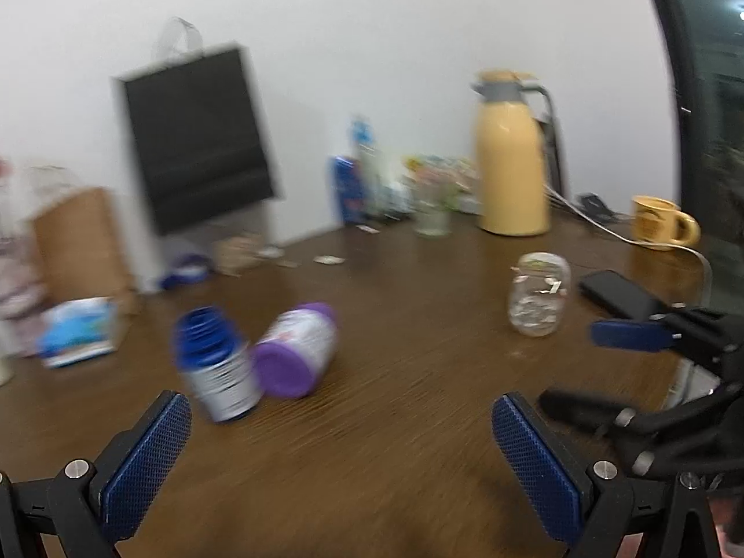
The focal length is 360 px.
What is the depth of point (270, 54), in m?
0.676
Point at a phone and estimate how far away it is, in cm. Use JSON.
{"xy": [611, 290], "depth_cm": 34.7}
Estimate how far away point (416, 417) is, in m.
0.275
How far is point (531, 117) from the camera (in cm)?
53.3
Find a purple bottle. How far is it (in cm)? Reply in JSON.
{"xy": [292, 353], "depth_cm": 30.1}
